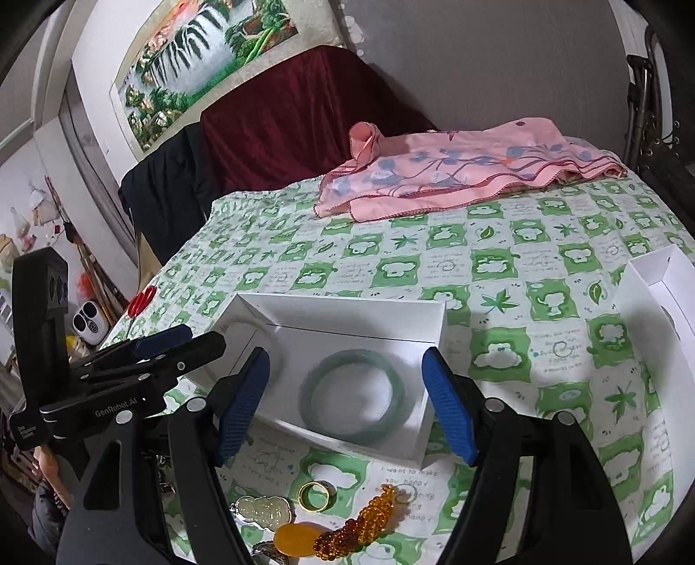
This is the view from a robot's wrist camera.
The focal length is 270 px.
How far does the open white box located at (343, 307) lie from the point of view of this shot? Give it in cm. Use a full sentence.
From the viewpoint of this photo, the open white box located at (343, 307) is 18.9 cm away.
I need the actual distance from the open white box located at (343, 307) to the spot at (565, 196), not the on-screen one. Give it in cm. Use a full sentence.
A string stretched from the open white box located at (343, 307) to the spot at (565, 196) would measure 32.2 cm.
Is the spot at (267, 453) nearer to the point the photo was taken from than the pink flowered cloth located at (456, 178)? (Y/N)
Y.
From where the camera is, is the spot at (129, 262) the more distant one compared to the spot at (450, 504)? (Y/N)
Y.
Out of the spot at (297, 501) and the spot at (133, 211), which is closer in? Use a full sentence.
Between the spot at (297, 501) and the spot at (133, 211), the lens is nearest to the spot at (297, 501).
Need depth of the spot at (565, 196) from the camera. Give it in cm. Use a full sentence.
The spot at (565, 196) is at a depth of 24.5 cm.
Say the depth of the spot at (323, 438). Give it in cm. Use a full sentence.
The spot at (323, 438) has a depth from the camera of 11.4 cm.
